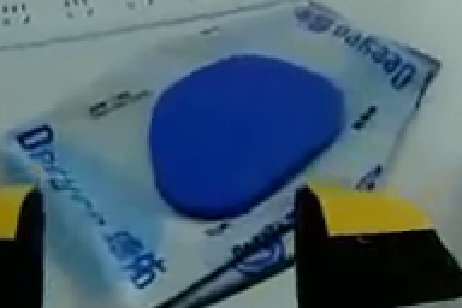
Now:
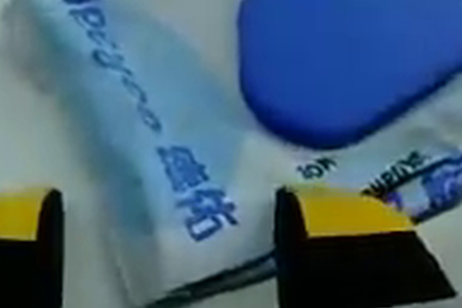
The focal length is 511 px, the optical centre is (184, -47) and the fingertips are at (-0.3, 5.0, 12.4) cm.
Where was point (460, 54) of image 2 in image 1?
[325, 134]
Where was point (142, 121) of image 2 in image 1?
[91, 220]
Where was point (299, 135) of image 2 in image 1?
[203, 213]
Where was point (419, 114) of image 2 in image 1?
[295, 183]
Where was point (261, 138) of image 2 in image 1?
[176, 218]
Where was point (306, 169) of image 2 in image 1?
[210, 231]
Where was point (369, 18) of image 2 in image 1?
[248, 123]
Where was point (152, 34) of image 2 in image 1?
[90, 162]
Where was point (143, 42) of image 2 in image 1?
[84, 168]
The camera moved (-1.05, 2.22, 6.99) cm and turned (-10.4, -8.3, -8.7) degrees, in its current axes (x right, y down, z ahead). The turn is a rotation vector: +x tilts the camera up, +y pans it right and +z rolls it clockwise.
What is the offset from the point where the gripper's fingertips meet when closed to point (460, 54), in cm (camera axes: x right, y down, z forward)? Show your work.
Same point in image 1: (325, 134)
Lens distortion: too large to triangulate
Depth by eye ~ 16.5 cm
Right of the camera ~ 10.1 cm
Down from the camera ~ 3.7 cm
Offset = (right, down, depth) - fingertips = (10.1, 3.7, 16.5) - (-0.3, 5.0, 12.4) = (10.4, -1.3, 4.1) cm
Between the fingers? no
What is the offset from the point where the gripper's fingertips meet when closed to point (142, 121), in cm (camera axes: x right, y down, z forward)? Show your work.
Same point in image 1: (91, 220)
Lens distortion: too large to triangulate
Depth by eye ~ 13.3 cm
Right of the camera ~ -1.1 cm
Down from the camera ~ 4.6 cm
Offset = (right, down, depth) - fingertips = (-1.1, 4.6, 13.3) - (-0.3, 5.0, 12.4) = (-0.8, -0.4, 0.9) cm
Between the fingers? maybe
